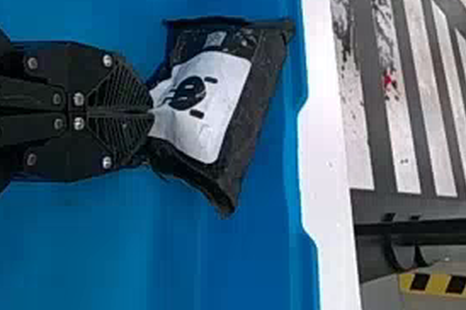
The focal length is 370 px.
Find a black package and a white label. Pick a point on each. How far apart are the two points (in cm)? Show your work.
Black package: pixel (213, 82), depth: about 19.1 cm
White label: pixel (194, 97), depth: about 18.6 cm
Difference in the image plane: about 1.2 cm
Depth difference = 19.1 - 18.6 = 0.5 cm
Straight-line distance = sqrt(difference in the image plane^2 + depth difference^2) = sqrt(1.2^2 + 0.5^2) = 1.3 cm
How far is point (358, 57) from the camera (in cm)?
234.6
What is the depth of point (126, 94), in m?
0.162
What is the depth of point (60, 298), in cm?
17.2
